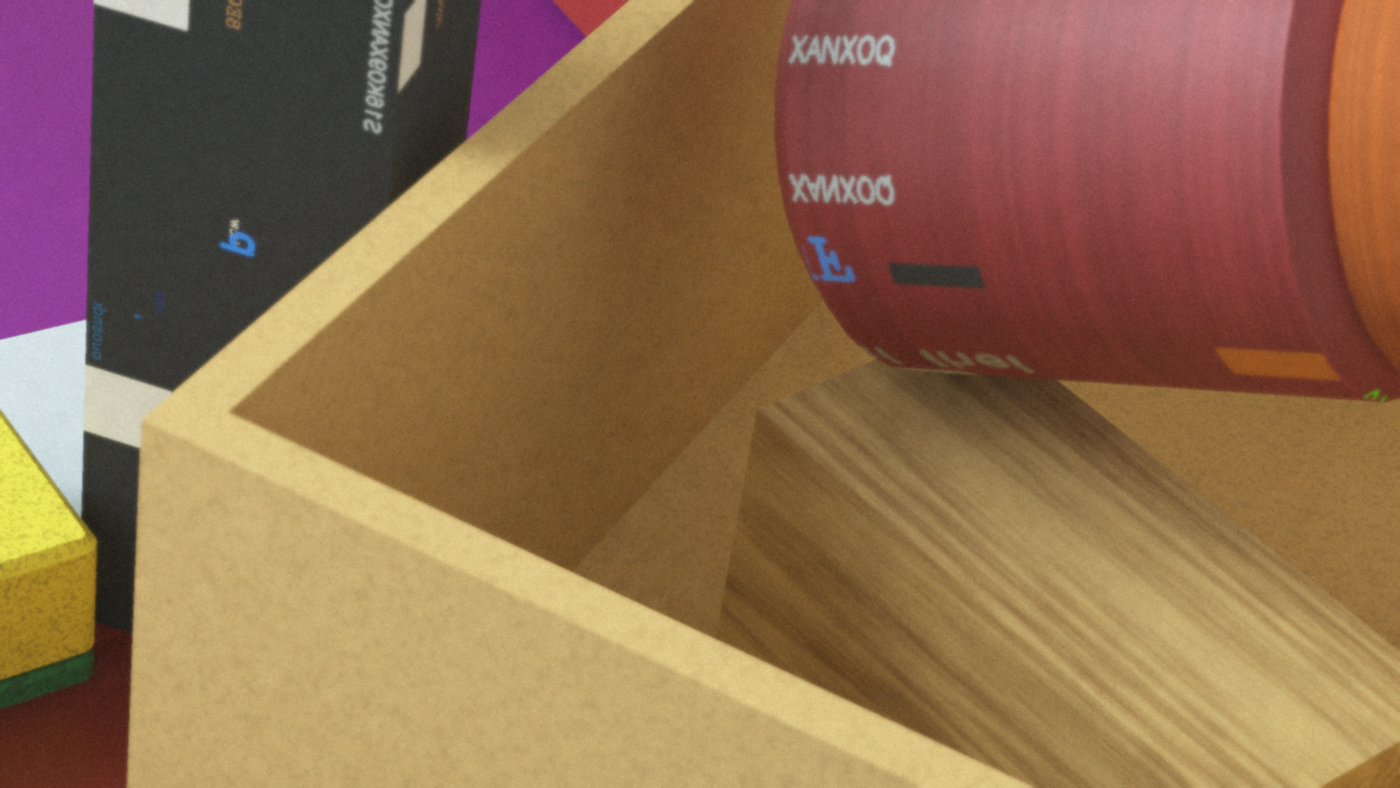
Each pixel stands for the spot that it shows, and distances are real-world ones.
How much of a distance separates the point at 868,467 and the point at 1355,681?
85 millimetres

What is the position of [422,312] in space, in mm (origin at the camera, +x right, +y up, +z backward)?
(-42, 12, -517)

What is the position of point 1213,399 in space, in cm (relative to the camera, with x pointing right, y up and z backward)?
(10.5, -0.1, -69.7)

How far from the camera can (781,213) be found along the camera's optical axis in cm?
65.7

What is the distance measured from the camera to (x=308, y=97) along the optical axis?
52.4 centimetres

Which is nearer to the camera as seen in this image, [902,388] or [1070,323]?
[1070,323]

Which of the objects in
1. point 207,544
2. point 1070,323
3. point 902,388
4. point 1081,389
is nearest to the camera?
point 207,544

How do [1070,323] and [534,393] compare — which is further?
[534,393]

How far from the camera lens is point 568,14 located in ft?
7.89

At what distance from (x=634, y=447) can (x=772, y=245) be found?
0.05 metres

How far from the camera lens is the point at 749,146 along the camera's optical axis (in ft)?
2.05

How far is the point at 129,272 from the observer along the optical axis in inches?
21.89

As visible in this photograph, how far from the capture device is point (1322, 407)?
699 mm

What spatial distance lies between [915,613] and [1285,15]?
118 millimetres

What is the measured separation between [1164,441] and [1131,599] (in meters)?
0.15

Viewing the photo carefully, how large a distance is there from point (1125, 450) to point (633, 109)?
99 millimetres

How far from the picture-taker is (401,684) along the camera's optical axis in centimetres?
46.8

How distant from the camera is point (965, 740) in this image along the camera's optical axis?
1.793 ft

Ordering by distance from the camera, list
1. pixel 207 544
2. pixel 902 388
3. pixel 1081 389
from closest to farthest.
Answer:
pixel 207 544 → pixel 902 388 → pixel 1081 389

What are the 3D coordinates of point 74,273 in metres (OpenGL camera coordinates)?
(-0.387, 0.075, -2.111)

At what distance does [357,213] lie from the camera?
53.4 centimetres

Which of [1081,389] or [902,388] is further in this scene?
[1081,389]
